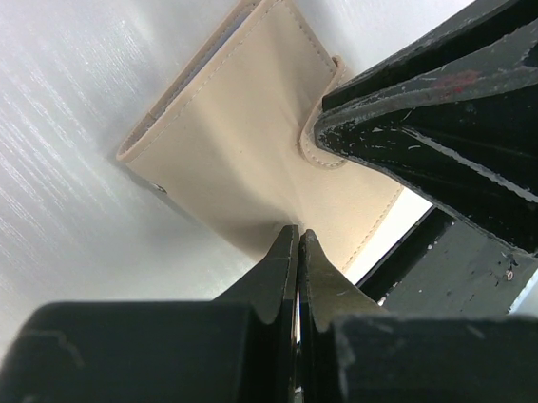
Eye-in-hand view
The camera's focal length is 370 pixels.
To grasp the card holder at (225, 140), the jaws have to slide left.
